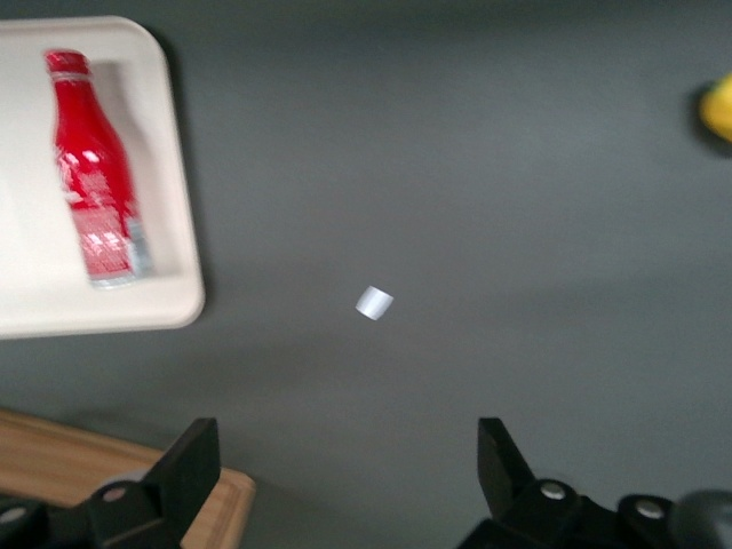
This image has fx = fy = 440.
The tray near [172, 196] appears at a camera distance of 40 centimeters.
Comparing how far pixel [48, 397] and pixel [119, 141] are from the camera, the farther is pixel [48, 397].
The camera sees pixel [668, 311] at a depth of 44 centimeters.
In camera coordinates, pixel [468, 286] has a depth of 43 centimeters.
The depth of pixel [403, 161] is 40 centimeters.
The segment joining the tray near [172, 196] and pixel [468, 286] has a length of 29 centimeters.
